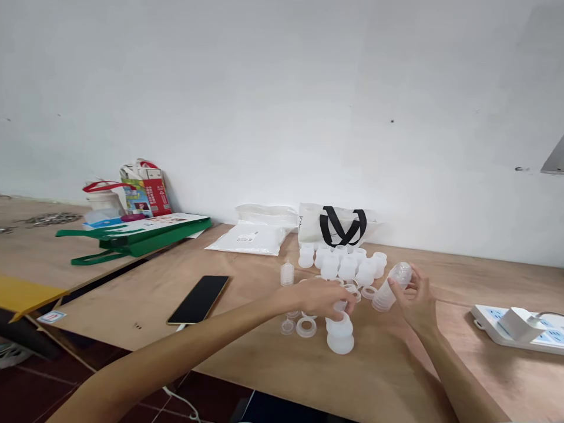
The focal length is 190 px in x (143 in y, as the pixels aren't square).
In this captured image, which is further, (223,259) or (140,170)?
(140,170)

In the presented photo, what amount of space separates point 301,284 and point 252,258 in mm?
378

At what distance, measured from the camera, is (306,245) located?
0.597 meters

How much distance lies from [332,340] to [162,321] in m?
0.376

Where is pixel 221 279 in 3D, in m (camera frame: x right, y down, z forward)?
(-0.171, 0.260, 0.568)

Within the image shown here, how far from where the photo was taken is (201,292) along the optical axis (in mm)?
521

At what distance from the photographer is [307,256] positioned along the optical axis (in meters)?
0.606

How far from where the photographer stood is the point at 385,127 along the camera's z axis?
571 mm

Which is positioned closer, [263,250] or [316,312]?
[316,312]

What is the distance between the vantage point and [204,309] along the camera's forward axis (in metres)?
0.467

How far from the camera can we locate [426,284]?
329 millimetres

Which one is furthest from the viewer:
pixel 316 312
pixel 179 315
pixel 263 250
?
pixel 263 250

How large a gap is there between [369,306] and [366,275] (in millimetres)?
102

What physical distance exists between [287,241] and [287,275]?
284 millimetres

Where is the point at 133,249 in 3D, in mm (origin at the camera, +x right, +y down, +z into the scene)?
(-488, 172, 702)

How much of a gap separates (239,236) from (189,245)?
7.69 inches

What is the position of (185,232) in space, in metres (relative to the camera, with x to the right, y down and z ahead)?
(-0.398, 0.120, 0.848)

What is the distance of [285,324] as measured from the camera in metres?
0.409

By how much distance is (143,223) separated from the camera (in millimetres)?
813

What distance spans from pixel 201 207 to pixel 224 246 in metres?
0.373

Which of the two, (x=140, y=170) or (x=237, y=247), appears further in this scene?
(x=140, y=170)

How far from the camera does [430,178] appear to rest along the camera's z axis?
22.78 inches

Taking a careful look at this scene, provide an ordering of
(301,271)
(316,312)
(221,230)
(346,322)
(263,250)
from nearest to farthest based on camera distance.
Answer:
(316,312)
(346,322)
(301,271)
(263,250)
(221,230)
